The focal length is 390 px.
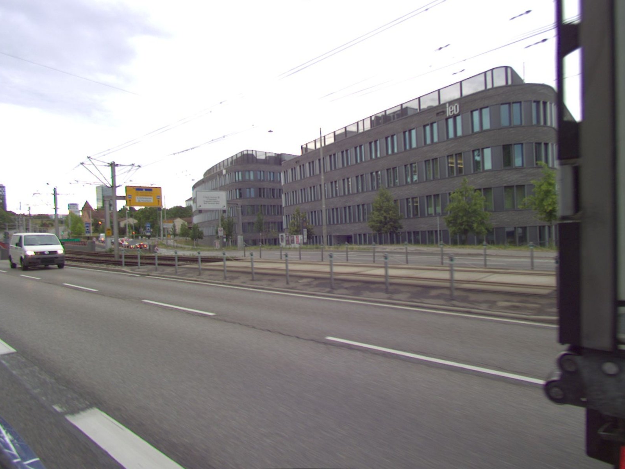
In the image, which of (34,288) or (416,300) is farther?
(34,288)

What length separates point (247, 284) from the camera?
12660mm

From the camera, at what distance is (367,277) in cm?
1315

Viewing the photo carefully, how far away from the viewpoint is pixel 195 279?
1473 centimetres

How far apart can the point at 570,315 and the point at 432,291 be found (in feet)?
10.0

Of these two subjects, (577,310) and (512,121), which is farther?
(577,310)

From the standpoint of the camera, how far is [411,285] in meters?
10.6

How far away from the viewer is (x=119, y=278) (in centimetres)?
1641

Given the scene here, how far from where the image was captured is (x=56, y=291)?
40.9 ft

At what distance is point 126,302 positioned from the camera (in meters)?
10.0

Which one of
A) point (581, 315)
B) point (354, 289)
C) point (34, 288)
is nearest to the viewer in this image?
point (581, 315)

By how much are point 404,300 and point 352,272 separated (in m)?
5.94

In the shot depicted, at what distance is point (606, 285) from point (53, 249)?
2532cm

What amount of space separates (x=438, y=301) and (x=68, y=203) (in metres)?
51.7

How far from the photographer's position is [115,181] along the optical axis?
31261mm

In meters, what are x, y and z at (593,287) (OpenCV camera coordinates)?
(7.26, 1.33, 10.14)

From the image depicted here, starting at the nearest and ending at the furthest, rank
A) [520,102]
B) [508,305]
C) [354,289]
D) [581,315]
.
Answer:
[520,102], [581,315], [508,305], [354,289]

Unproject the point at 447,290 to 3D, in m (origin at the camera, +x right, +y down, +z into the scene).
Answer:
(3.28, 1.32, 9.50)

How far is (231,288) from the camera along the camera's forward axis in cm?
1239

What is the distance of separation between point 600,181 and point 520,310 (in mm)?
34396

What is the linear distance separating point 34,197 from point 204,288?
45.8 m

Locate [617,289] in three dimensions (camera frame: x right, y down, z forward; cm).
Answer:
(766, 134, 988)

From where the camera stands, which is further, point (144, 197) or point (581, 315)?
point (144, 197)
